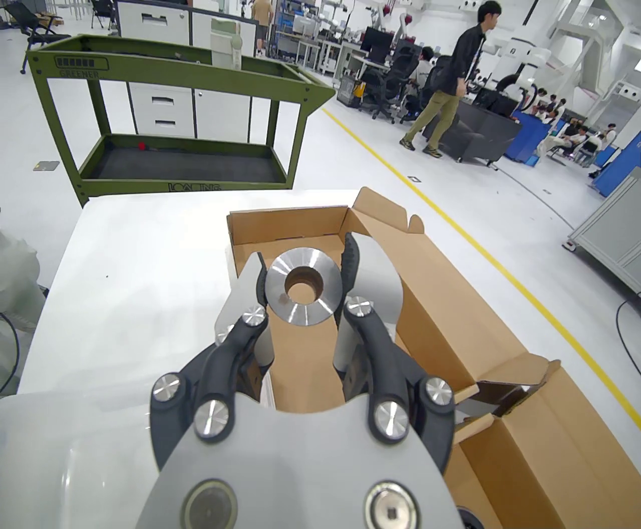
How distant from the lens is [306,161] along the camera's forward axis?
2.06m

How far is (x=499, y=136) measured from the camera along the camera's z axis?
3055 millimetres

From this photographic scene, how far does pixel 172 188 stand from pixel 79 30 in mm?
5292

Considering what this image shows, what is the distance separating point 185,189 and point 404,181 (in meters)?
2.02

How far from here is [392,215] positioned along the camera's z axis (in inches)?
20.31

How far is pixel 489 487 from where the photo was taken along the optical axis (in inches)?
8.73

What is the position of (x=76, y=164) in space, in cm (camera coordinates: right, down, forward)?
(-150.4, -57.2, 143.7)

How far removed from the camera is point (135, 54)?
74.1cm

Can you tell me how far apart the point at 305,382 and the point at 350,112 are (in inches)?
167.04

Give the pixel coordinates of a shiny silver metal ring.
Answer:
(323, 270)

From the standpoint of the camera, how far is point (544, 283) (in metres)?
1.59

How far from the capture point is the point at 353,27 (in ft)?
15.90

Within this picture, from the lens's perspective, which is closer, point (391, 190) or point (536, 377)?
point (536, 377)

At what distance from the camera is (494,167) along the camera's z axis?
3549mm

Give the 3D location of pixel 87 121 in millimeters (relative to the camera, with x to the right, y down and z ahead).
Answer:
(-1869, -1096, 1854)

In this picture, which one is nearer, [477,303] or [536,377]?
[536,377]

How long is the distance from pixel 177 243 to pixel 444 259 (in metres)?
0.53

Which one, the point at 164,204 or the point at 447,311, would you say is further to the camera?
the point at 164,204
